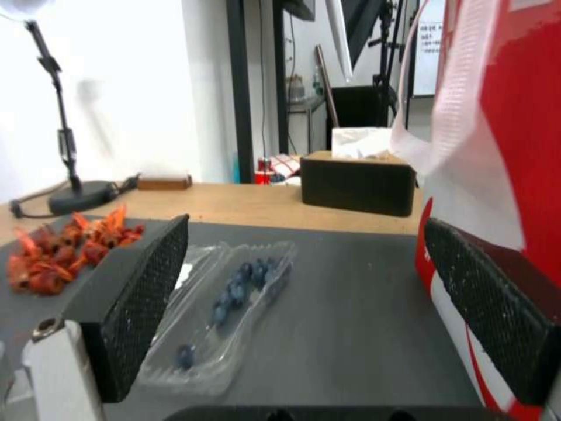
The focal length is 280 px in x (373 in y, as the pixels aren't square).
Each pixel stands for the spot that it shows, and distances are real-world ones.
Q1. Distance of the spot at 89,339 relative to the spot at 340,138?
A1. roughly 599 mm

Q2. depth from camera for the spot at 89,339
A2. roughly 68 mm

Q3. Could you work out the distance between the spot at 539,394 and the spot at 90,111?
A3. roughly 1031 mm

